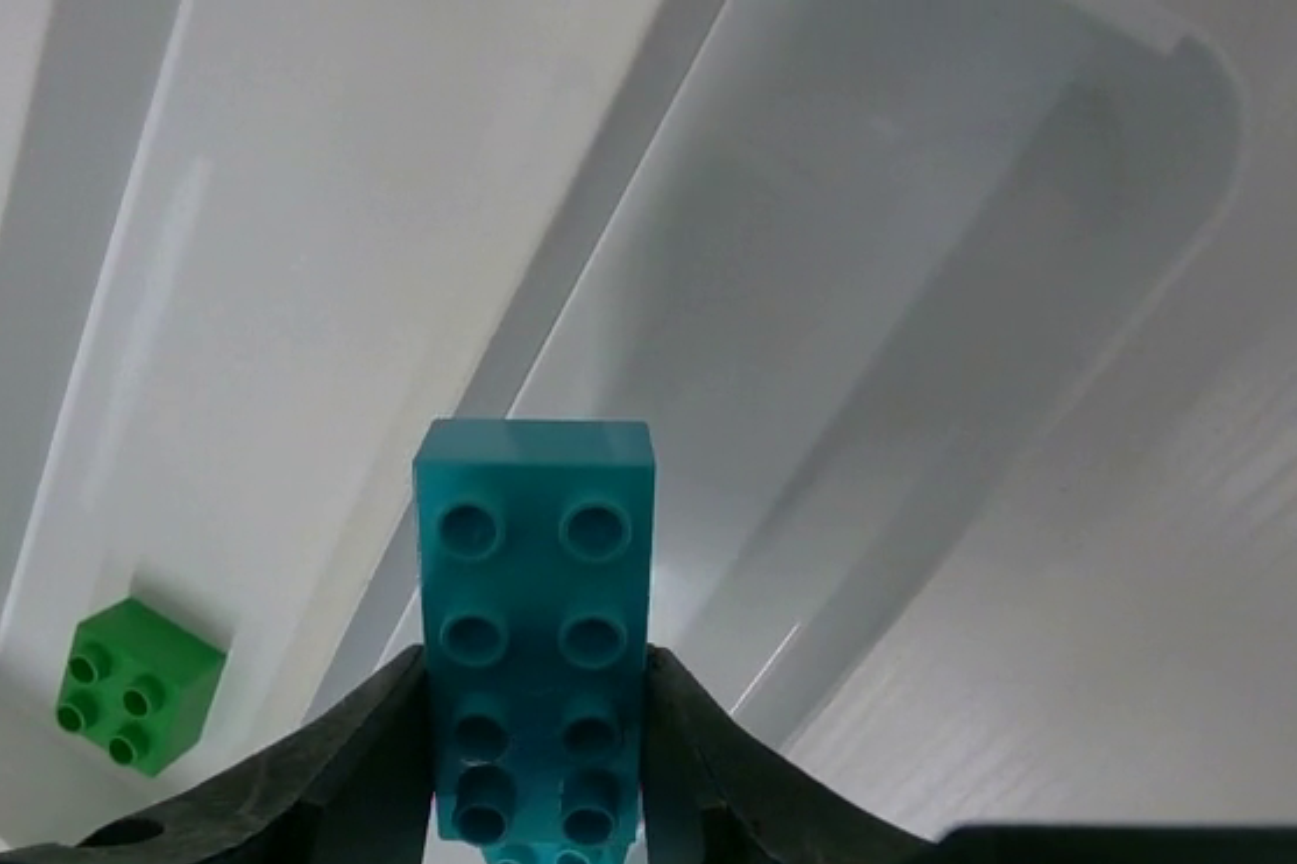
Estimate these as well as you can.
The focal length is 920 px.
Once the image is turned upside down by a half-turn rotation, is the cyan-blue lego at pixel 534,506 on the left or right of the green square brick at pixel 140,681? left
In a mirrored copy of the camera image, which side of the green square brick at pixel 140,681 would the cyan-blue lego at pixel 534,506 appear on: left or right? left
